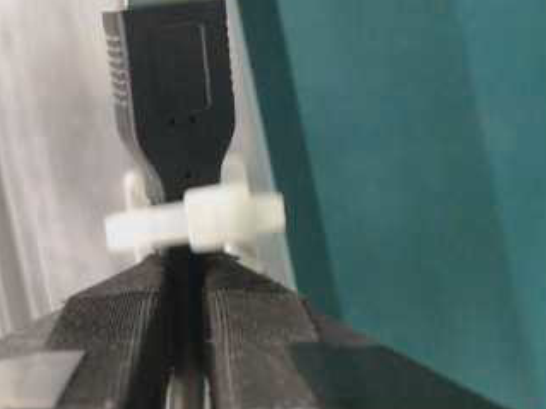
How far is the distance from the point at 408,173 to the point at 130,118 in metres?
0.08

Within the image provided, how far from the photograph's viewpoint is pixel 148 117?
15.0 centimetres

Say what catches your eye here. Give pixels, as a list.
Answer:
- thin black USB cable [168, 81]

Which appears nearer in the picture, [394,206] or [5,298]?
[5,298]

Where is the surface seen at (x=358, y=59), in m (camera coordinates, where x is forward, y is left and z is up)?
(0.214, -0.016, 0.028)

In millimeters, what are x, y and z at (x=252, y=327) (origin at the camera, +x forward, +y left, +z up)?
(112, 2, -12)

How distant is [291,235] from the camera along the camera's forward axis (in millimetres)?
212

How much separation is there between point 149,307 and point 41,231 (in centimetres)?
6.8

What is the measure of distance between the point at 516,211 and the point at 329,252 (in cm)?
3.7

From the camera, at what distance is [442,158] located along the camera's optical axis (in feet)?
0.70

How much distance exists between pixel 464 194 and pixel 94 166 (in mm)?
73

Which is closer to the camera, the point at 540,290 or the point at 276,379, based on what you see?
the point at 276,379

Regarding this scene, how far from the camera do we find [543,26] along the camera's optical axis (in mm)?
218

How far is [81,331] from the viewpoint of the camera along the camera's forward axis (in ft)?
0.36

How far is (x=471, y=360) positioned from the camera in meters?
0.21

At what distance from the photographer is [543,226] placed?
216 millimetres

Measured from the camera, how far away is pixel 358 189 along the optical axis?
0.21m

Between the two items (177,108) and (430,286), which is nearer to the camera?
(177,108)
